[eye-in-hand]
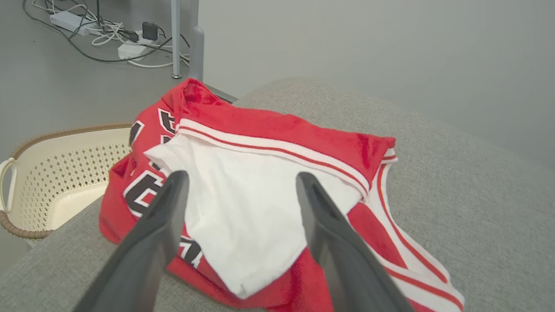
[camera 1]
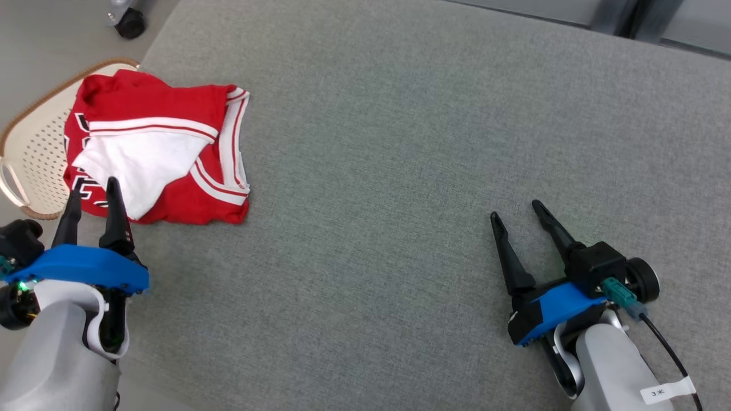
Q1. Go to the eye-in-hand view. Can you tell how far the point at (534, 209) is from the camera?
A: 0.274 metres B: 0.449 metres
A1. A

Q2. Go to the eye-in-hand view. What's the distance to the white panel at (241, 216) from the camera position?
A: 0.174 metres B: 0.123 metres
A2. A

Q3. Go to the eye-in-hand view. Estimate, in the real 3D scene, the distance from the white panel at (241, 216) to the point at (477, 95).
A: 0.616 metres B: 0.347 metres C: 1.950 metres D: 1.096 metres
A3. A

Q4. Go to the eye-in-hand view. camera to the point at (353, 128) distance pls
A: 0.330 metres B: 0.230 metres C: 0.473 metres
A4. A

